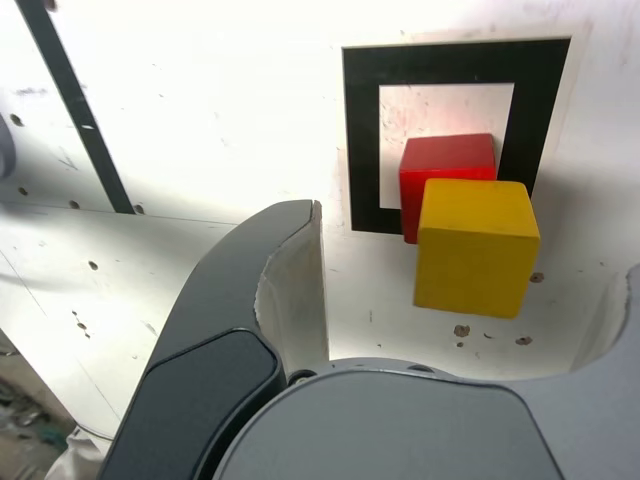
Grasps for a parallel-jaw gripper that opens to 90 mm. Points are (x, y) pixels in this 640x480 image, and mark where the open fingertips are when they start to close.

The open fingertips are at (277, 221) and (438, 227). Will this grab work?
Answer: No

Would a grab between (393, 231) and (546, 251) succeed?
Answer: Yes

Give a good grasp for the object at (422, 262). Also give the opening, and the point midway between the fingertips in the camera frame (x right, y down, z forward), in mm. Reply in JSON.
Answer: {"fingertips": [[395, 222], [552, 233]], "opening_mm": 63, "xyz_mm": [65, -6, 165]}

